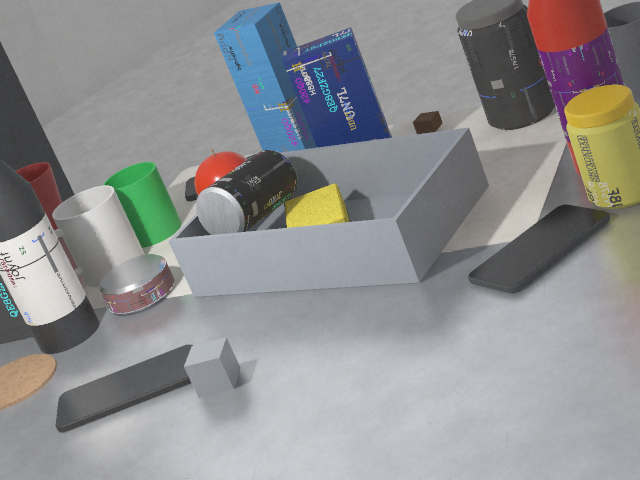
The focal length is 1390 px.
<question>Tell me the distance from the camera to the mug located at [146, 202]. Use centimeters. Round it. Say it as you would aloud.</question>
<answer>one hundred seventy-six centimetres</answer>
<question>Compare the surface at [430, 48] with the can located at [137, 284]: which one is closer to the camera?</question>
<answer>the can located at [137, 284]</answer>
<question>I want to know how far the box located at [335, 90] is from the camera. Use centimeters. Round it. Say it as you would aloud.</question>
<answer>one hundred sixty-six centimetres</answer>
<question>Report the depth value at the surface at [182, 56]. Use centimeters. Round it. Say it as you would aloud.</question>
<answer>five hundred five centimetres</answer>
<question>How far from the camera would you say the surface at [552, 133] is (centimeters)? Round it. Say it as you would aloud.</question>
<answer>one hundred sixty-four centimetres</answer>
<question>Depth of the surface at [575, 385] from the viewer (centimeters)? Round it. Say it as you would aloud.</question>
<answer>one hundred seventeen centimetres</answer>
